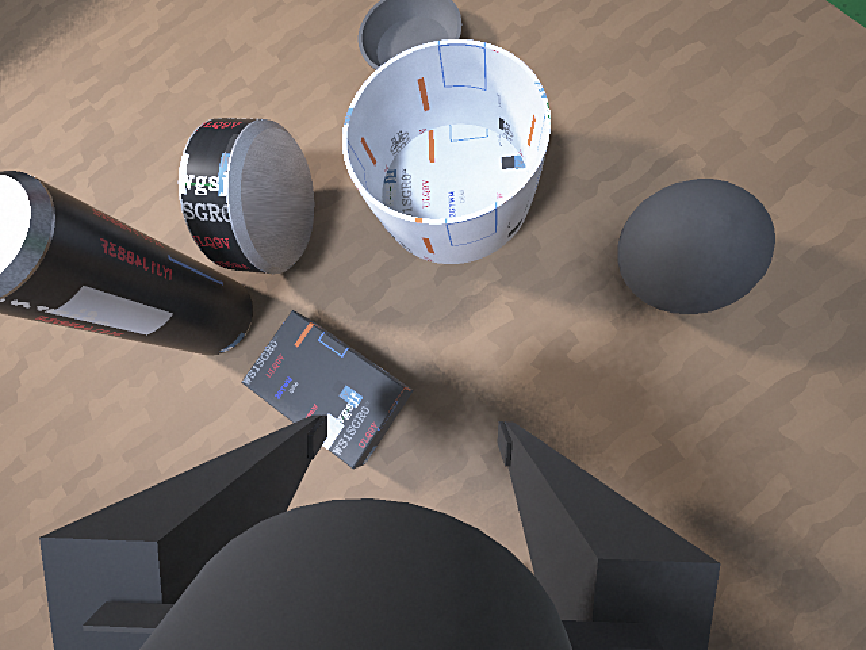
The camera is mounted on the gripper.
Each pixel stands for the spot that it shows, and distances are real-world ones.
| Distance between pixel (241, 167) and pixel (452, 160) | 13.1 cm |
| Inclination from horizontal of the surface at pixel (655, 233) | 49° |
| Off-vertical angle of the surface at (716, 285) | 38° |
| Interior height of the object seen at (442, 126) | 5.9 cm |
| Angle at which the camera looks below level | 75° |
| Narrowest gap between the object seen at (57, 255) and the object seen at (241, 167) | 0.6 cm |
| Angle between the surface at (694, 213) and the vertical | 68° |
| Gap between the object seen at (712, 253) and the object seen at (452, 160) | 5.0 cm |
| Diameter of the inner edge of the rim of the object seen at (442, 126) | 10.2 cm |
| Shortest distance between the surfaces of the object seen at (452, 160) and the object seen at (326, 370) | 6.9 cm |
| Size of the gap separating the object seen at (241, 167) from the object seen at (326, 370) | 2.4 cm |
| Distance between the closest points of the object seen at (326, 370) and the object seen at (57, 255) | 2.7 cm |
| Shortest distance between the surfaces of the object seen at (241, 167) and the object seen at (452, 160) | 3.9 cm |
